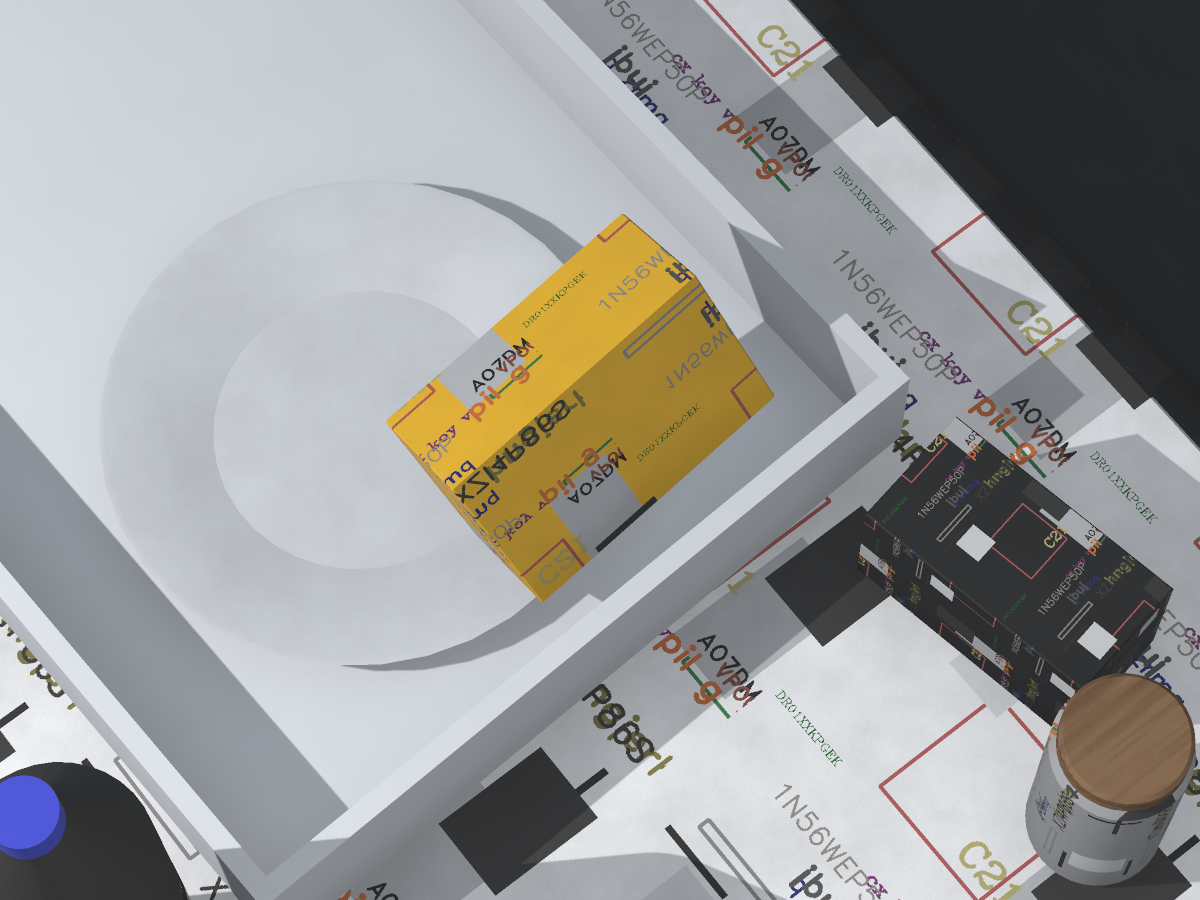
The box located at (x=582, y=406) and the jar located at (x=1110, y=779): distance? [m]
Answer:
0.30 meters
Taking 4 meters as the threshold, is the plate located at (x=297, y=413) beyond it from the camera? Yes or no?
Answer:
No
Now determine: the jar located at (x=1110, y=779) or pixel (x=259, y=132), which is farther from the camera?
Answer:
Pixel (x=259, y=132)
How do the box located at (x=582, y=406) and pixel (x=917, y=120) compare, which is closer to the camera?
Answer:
The box located at (x=582, y=406)
